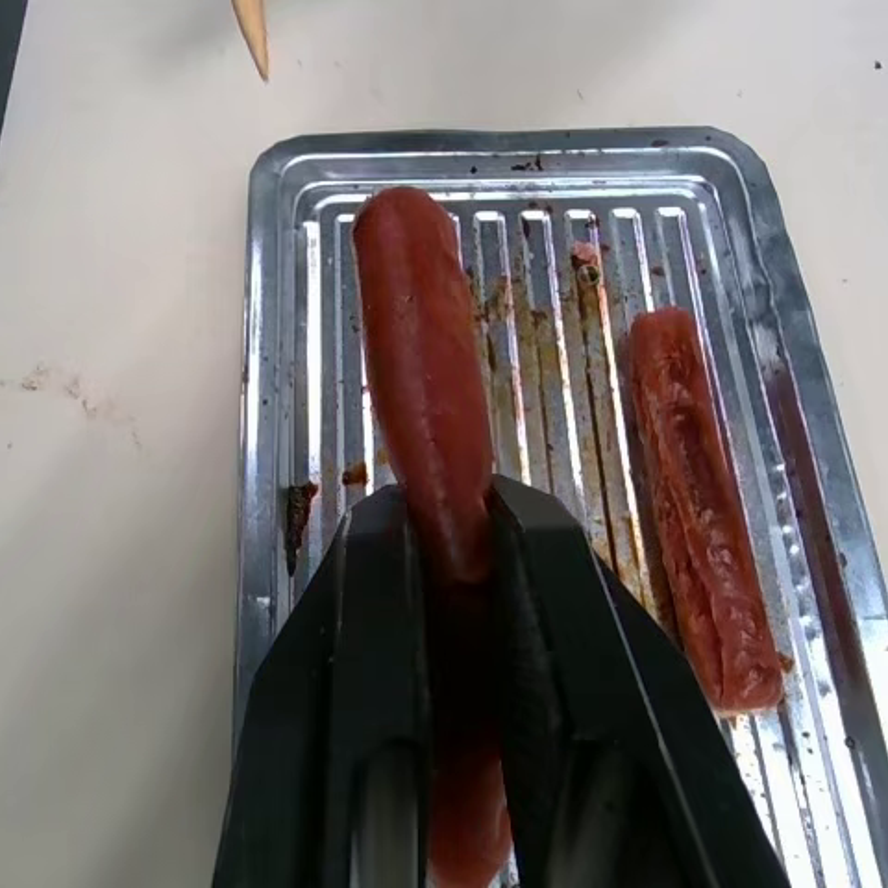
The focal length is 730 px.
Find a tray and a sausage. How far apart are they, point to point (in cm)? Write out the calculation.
Tray: at (674, 208), depth ≈ 20.5 cm
Sausage: at (724, 628), depth ≈ 15.6 cm
Difference in the image plane ≈ 10.6 cm
Depth difference = 20.5 − 15.6 = 4.9 cm
Straight-line distance = √(difference in the image plane² + depth difference²) = √(10.6² + 4.9²) = 11.7 cm
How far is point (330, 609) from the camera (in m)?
0.070
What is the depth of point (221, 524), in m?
0.179
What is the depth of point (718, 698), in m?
0.154
